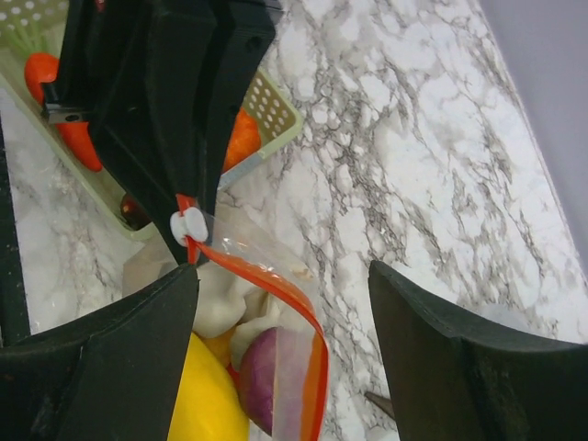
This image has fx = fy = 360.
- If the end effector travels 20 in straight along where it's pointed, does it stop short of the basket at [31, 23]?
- no
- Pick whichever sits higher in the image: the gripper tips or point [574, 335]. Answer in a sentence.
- The gripper tips are higher in the image.
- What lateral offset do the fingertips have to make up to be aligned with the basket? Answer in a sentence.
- The off-center distance of the basket from the gripper centerline is 10.7 in left.
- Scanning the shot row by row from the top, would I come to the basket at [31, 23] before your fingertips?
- Yes.
